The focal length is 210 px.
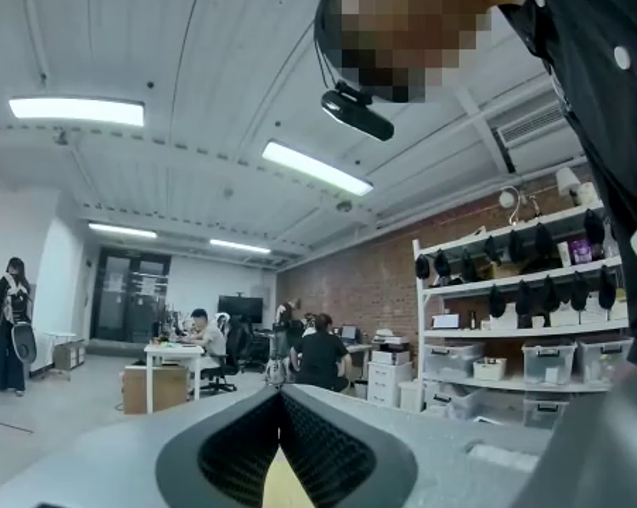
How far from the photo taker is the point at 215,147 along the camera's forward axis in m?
2.03

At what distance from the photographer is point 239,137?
77.37 inches

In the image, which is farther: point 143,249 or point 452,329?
point 143,249

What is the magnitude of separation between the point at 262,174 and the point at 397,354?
108.79 inches

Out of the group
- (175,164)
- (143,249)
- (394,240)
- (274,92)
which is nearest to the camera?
(274,92)

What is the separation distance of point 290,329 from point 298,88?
3134 mm

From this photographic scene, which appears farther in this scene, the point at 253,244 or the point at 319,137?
the point at 253,244

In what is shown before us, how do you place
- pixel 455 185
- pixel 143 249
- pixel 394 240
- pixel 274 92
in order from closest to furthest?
pixel 274 92 < pixel 455 185 < pixel 394 240 < pixel 143 249

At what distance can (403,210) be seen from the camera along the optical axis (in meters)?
3.43

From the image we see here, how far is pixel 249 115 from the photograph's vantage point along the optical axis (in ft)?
5.67

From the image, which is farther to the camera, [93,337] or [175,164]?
[93,337]

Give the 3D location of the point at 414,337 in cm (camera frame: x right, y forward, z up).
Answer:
(135.1, 274.4, -111.7)

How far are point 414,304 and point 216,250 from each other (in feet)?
13.56

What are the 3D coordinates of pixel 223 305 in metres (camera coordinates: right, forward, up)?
(-2.258, 4.678, -1.232)

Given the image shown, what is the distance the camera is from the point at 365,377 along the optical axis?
3.01 meters

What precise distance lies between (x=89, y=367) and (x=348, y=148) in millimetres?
5231

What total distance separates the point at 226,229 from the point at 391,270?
10.466 ft

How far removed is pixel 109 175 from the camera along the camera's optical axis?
2033 millimetres

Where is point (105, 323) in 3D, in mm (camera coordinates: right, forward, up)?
(-4810, 3218, -1518)

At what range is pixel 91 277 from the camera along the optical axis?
3197mm

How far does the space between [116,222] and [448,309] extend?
17.873 ft

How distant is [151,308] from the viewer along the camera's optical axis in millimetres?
3899

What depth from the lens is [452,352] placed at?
68.26 inches
